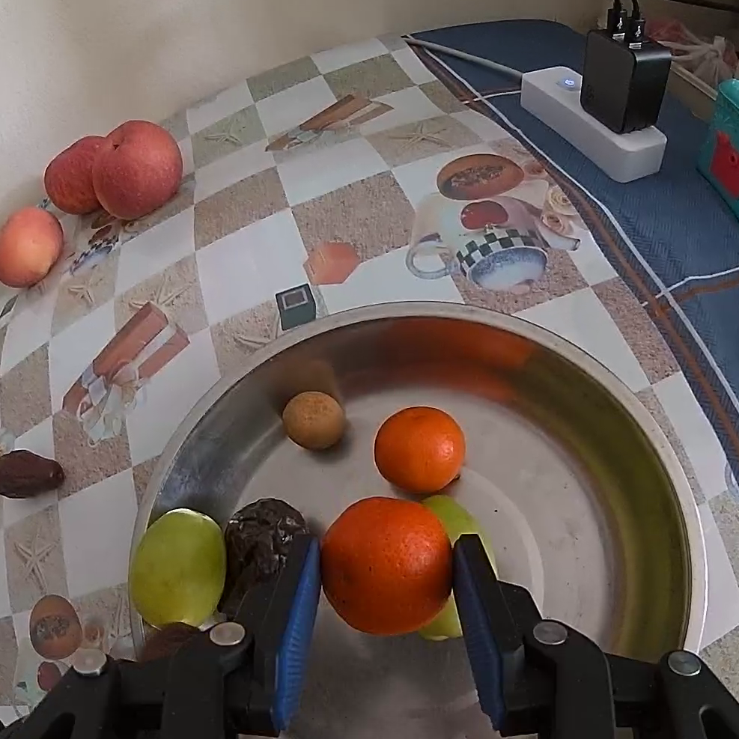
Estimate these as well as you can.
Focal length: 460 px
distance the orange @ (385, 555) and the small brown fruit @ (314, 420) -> approx. 0.096 m
